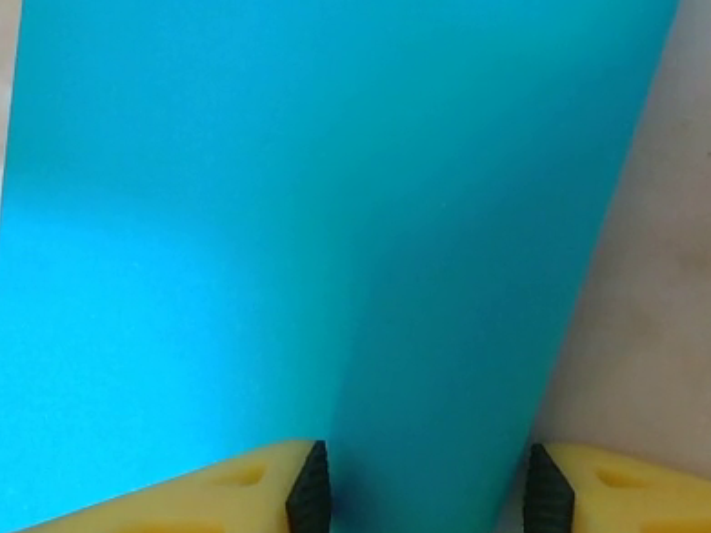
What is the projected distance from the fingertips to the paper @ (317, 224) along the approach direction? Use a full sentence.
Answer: The paper @ (317, 224) lies ahead of the gripper tips, along the gripper axis, by 16 mm.
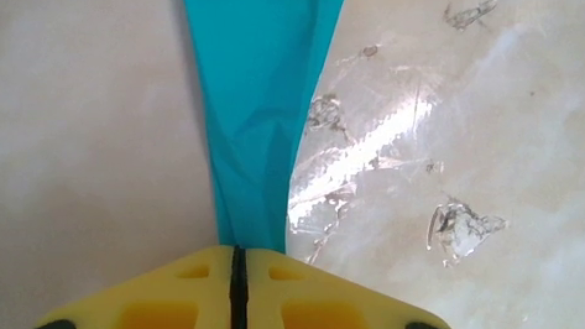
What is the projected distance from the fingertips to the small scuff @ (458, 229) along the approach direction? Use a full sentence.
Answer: The small scuff @ (458, 229) lies ahead of the gripper tips, along the gripper axis, by 13 mm.
